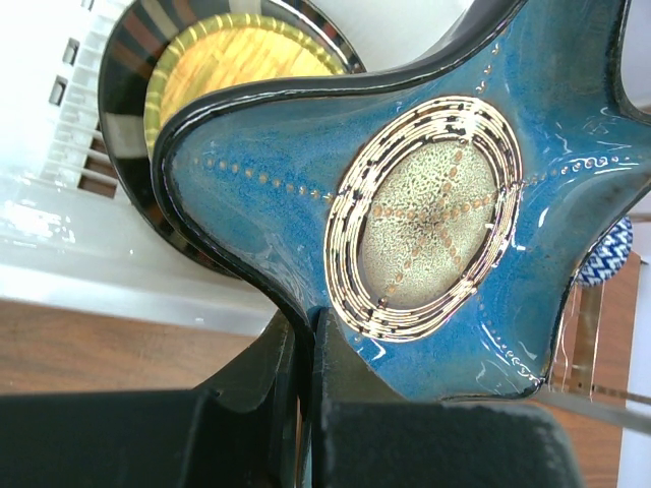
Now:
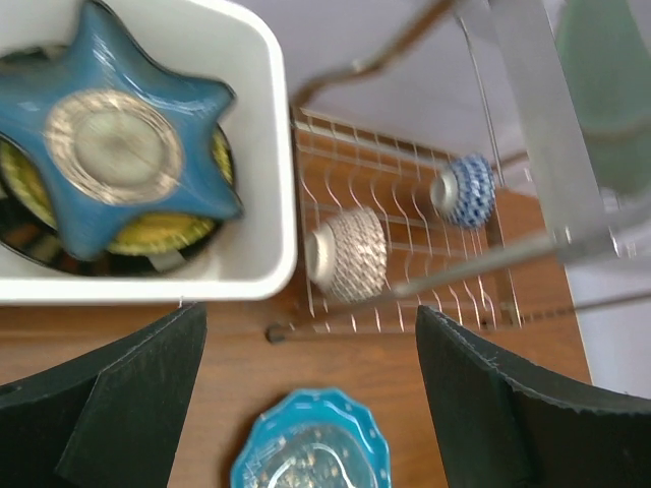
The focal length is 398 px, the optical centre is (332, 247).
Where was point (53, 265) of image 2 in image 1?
[190, 255]
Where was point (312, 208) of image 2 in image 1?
hidden
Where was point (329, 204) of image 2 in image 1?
hidden
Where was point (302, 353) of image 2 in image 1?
hidden
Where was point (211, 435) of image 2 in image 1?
hidden
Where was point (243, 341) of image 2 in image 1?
hidden
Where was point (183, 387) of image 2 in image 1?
on the gripper
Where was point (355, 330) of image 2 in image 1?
hidden
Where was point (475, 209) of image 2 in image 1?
[597, 269]
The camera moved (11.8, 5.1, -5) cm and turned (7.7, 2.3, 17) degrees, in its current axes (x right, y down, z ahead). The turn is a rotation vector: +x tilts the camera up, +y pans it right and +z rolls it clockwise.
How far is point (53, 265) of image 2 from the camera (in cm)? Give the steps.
Same point in image 1: (190, 255)
Lens distortion: small
Corrected for the turn = (190, 255) rotated by (-7.7, -2.3, -17) degrees = (186, 354)
Disparity in x = 186 - 53 = 133 px
Pixels from centre = 186 - 332 = -146 px
Depth = (focal length × move right - pixels from centre × move ahead) / disparity = (398 × 11.8 - (-146) × (-5)) / 133 = (4696.4 - 730) / 133 = 3966.4 / 133 = 29.8 cm
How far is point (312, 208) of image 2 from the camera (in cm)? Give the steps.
Same point in image 1: hidden, so can't triangulate
Depth ≈ 54.5 cm
